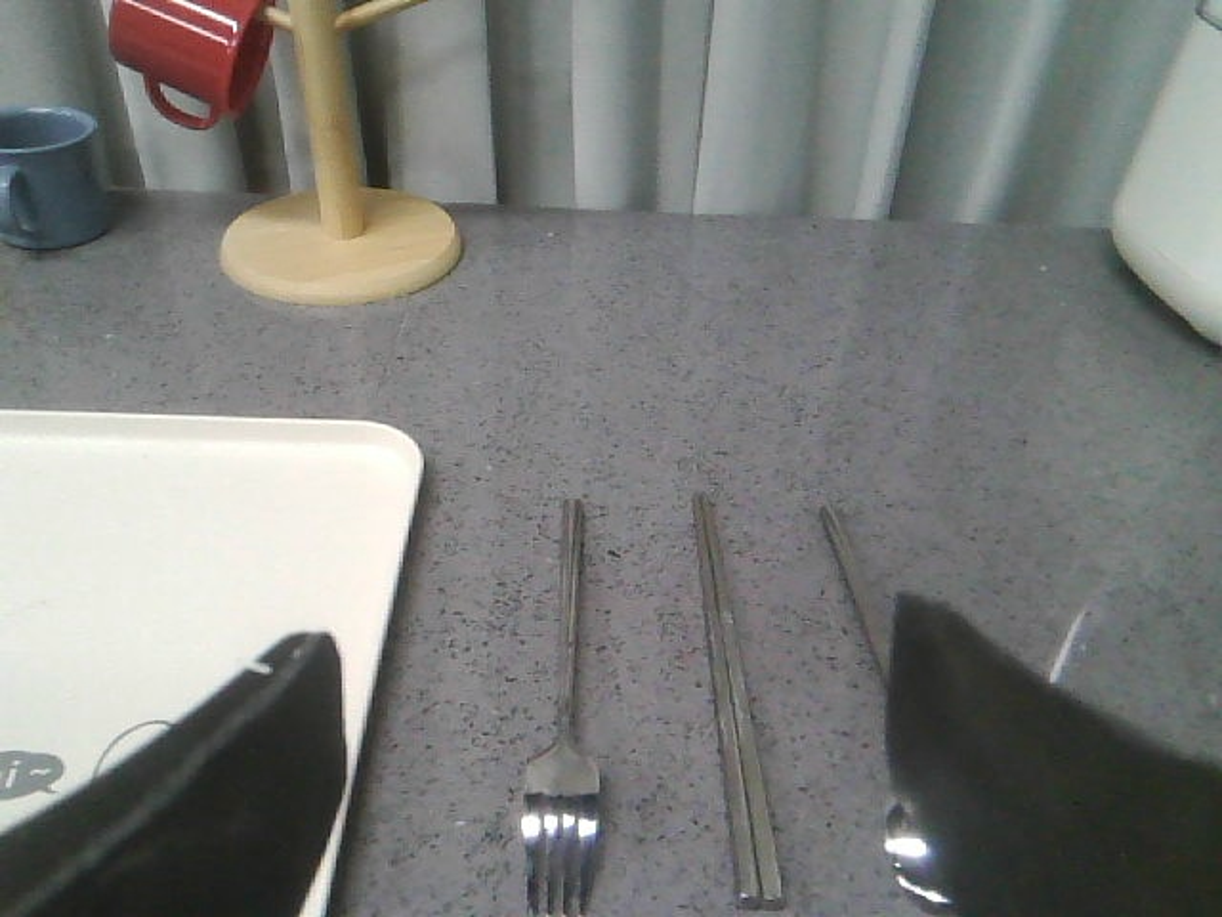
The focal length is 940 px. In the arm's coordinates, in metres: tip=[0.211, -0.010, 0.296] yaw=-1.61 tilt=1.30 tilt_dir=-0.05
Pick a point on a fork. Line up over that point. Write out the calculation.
Fork: at (564, 734)
Going straight down, the gripper lands: below the picture
Error right in the picture ≈ -0.018 m
Error up in the picture ≈ 0.125 m
Picture right, in the arm's axes = (cos(yaw), sin(yaw)) = (cos(-1.61), sin(-1.61)) = (-0.039, -0.999)
Picture up, in the arm's axes = (-sin(yaw), cos(yaw)) = (0.999, -0.039)
Move = error right × picture right + error up × picture up = -0.018 × (-0.039, -0.999) + 0.125 × (0.999, -0.039) = (0.126, 0.013) m
Target = tip + move = (0.211, -0.010) + (0.126, 0.013) = (0.337, 0.003) m
Length of the move = √(0.126² + 0.013²) = 0.127 m
Lined up to begin with (within 0.02 m)? 0.127 ≥ 0.02, so no
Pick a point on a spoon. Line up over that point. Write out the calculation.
Spoon: at (871, 631)
Going straight down, the gripper lands: below the picture
Error right in the picture ≈ 0.101 m
Error up in the picture ≈ 0.179 m
Picture right, in the arm's axes = (cos(yaw), sin(yaw)) = (cos(-1.61), sin(-1.61)) = (-0.039, -0.999)
Picture up, in the arm's axes = (-sin(yaw), cos(yaw)) = (0.999, -0.039)
Move = error right × picture right + error up × picture up = 0.101 × (-0.039, -0.999) + 0.179 × (0.999, -0.039) = (0.175, -0.108) m
Target = tip + move = (0.211, -0.010) + (0.175, -0.108) = (0.386, -0.118) m
Length of the move = √(0.175² + (-0.108)²) = 0.206 m
Lined up to begin with (within 0.02 m)? 0.206 ≥ 0.02, so no
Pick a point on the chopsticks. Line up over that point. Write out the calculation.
Chopsticks: at (734, 696)
Going straight down, the gripper lands: below the picture
Error right in the picture ≈ 0.043 m
Error up in the picture ≈ 0.145 m
Picture right, in the arm's axes = (cos(yaw), sin(yaw)) = (cos(-1.61), sin(-1.61)) = (-0.039, -0.999)
Picture up, in the arm's axes = (-sin(yaw), cos(yaw)) = (0.999, -0.039)
Move = error right × picture right + error up × picture up = 0.043 × (-0.039, -0.999) + 0.145 × (0.999, -0.039) = (0.143, -0.049) m
Target = tip + move = (0.211, -0.010) + (0.143, -0.049) = (0.354, -0.059) m
Length of the move = √(0.143² + (-0.049)²) = 0.151 m
Lined up to begin with (within 0.02 m)? 0.151 ≥ 0.02, so no
